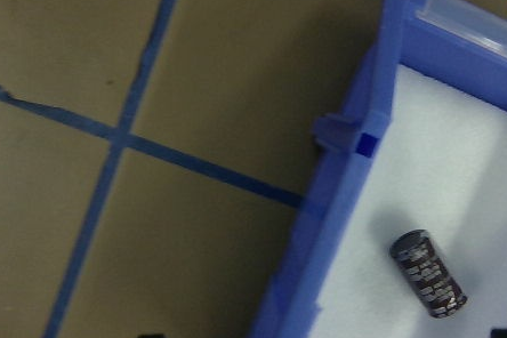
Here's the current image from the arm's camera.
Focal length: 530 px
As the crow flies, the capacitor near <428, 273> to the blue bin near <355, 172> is 6 inches.
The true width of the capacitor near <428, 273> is 1 inch.
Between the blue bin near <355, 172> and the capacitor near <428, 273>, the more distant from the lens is the capacitor.
